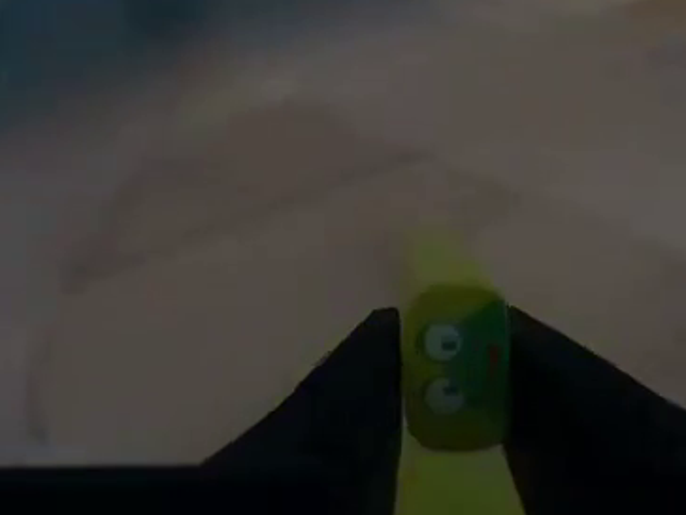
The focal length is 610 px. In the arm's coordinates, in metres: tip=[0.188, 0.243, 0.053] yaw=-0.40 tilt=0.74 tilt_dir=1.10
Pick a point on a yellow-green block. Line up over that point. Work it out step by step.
Yellow-green block: at (457, 378)
Where the gripper would land: (448, 334)
Error right in the image ≈ -0.003 m
Error up in the image ≈ -0.011 m
Image right, in the arm's axes = (cos(yaw), sin(yaw)) = (cos(-0.40), sin(-0.40)) = (0.921, -0.389)
Image up, in the arm's axes = (-sin(yaw), cos(yaw)) = (0.389, 0.921)
Move = error right × image right + error up × image up = -0.003 × (0.921, -0.389) + (-0.011) × (0.389, 0.921) = (-0.007, -0.009) m
New position = tip + move = (0.188, 0.243) + (-0.007, -0.009) = (0.181, 0.234) m
Length of the move = √((-0.007)² + (-0.009)²) = 0.011 m
Lined up to begin with (within 0.02 m)? 0.011 < 0.02, so yes
